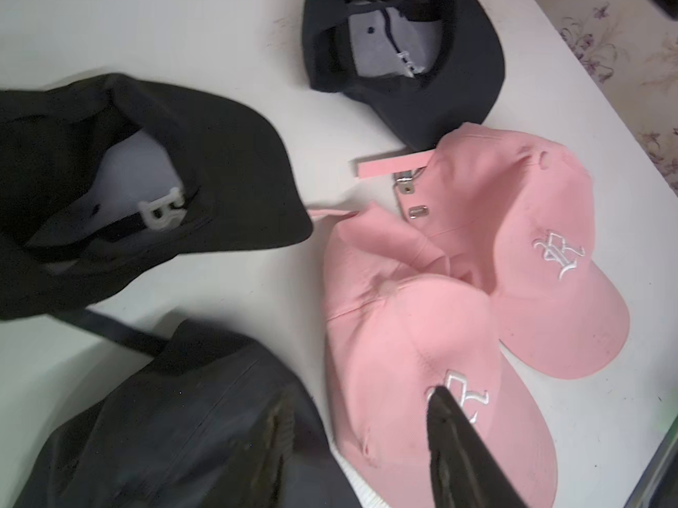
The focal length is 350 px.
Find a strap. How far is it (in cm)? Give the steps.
Pixel: (412, 161)
Edges: (357, 171), (431, 158)
Span in the image = √((431 - 357)² + (171 - 158)²) = 75 px
Real span ≈ 8.5 cm
Depth = focal length · real span / span in the image = 350 · 8.5 / 75 = 39.7 cm
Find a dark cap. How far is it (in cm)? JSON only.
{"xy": [398, 47], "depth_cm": 42.7}
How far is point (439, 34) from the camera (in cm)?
42.4
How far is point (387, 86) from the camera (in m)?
0.379
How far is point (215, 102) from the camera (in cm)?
32.3
